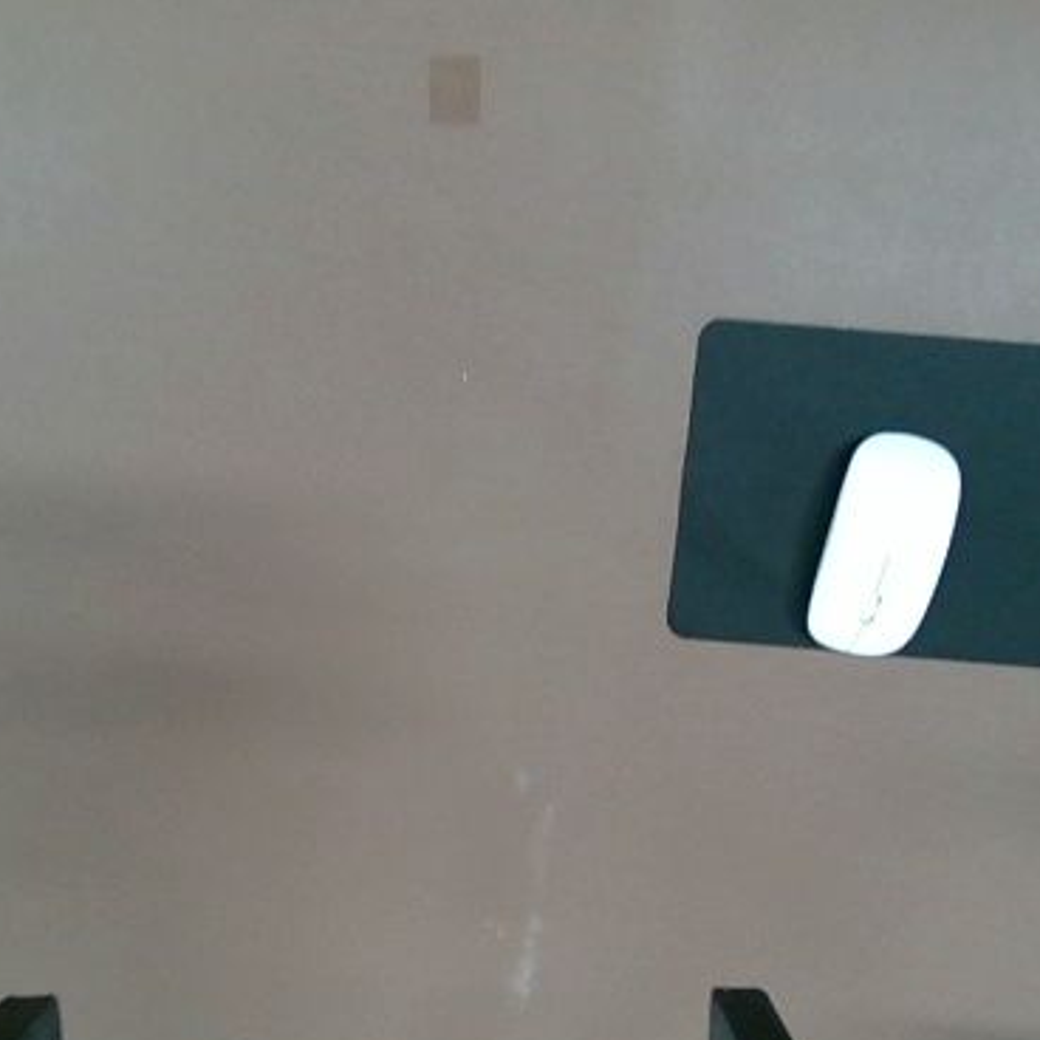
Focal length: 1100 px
Hey, how wide's the white mouse?
[A] 2.7 cm
[B] 1.8 cm
[C] 4.0 cm
[D] 5.9 cm
Answer: [D]
From end to end, how long is the white mouse?
[A] 11.1 cm
[B] 20.1 cm
[C] 65.7 cm
[D] 36.3 cm
Answer: [A]
how far away is the white mouse from the camera in this shot
[A] 20.1 cm
[B] 12.4 cm
[C] 53.0 cm
[D] 32.7 cm
Answer: [C]
